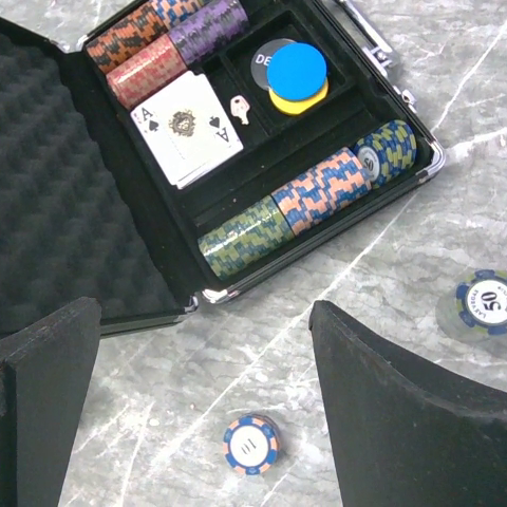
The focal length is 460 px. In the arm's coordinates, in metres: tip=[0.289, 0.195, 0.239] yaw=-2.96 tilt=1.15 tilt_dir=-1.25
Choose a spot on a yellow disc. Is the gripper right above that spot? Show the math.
Yellow disc: at (292, 108)
Spot straight below the gripper: (299, 346)
Gap right in the picture ≈ 0.004 m
Gap up in the picture ≈ 0.199 m
Picture right, in the arm's axes = (cos(yaw), sin(yaw)) = (cos(-2.96), sin(-2.96)) = (-0.984, -0.181)
Picture up, in the arm's axes = (-sin(yaw), cos(yaw)) = (0.181, -0.984)
Move = gap right × picture right + gap up × picture up = 0.004 × (-0.984, -0.181) + 0.199 × (0.181, -0.984) = (0.032, -0.197) m
Target = tip + move = (0.289, 0.195) + (0.032, -0.197) = (0.321, -0.002) m
Length of the move = √(0.032² + (-0.197)²) = 0.200 m
Lined up (within 0.02 m)? 0.200 ≥ 0.02, so no
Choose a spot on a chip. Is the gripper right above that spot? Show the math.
Chip: at (490, 295)
Spot straight below the gripper: (299, 346)
Gap right in the picture ≈ 0.125 m
Gap up in the picture ≈ 0.025 m
Picture right, in the arm's axes = (cos(yaw), sin(yaw)) = (cos(-2.96), sin(-2.96)) = (-0.984, -0.181)
Picture up, in the arm's axes = (-sin(yaw), cos(yaw)) = (0.181, -0.984)
Move = gap right × picture right + gap up × picture up = 0.125 × (-0.984, -0.181) + 0.025 × (0.181, -0.984) = (-0.118, -0.047) m
Target = tip + move = (0.289, 0.195) + (-0.118, -0.047) = (0.171, 0.148) m
Length of the move = √((-0.118)² + (-0.047)²) = 0.127 m
Lined up (within 0.02 m)? 0.127 ≥ 0.02, so no
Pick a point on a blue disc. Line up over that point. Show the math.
Blue disc: at (297, 66)
Spot straight below the gripper: (299, 346)
Gap right in the picture ≈ 0.012 m
Gap up in the picture ≈ 0.232 m
Picture right, in the arm's axes = (cos(yaw), sin(yaw)) = (cos(-2.96), sin(-2.96)) = (-0.984, -0.181)
Picture up, in the arm's axes = (-sin(yaw), cos(yaw)) = (0.181, -0.984)
Move = gap right × picture right + gap up × picture up = 0.012 × (-0.984, -0.181) + 0.232 × (0.181, -0.984) = (0.030, -0.230) m
Target = tip + move = (0.289, 0.195) + (0.030, -0.230) = (0.319, -0.035) m
Length of the move = √(0.030² + (-0.230)²) = 0.232 m
Already lined up (within 0.02 m)? 0.232 ≥ 0.02, so no
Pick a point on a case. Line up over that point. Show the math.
Case: at (15, 211)
Spot straight below the gripper: (299, 346)
Gap right in the picture ≈ -0.157 m
Gap up in the picture ≈ 0.079 m
Picture right, in the arm's axes = (cos(yaw), sin(yaw)) = (cos(-2.96), sin(-2.96)) = (-0.984, -0.181)
Picture up, in the arm's axes = (-sin(yaw), cos(yaw)) = (0.181, -0.984)
Move = gap right × picture right + gap up × picture up = -0.157 × (-0.984, -0.181) + 0.079 × (0.181, -0.984) = (0.169, -0.049) m
Target = tip + move = (0.289, 0.195) + (0.169, -0.049) = (0.458, 0.146) m
Length of the move = √(0.169² + (-0.049)²) = 0.176 m
Already lined up (within 0.02 m)? 0.176 ≥ 0.02, so no
